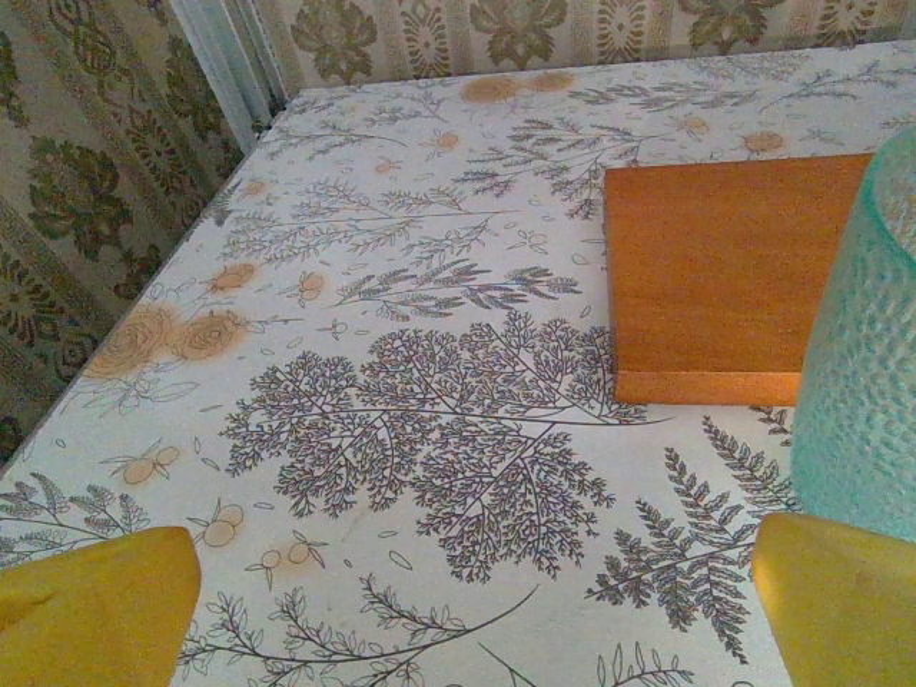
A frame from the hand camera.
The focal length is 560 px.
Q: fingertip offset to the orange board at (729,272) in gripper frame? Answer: 9.4 cm to the right; 0.7 cm up; 12.3 cm forward
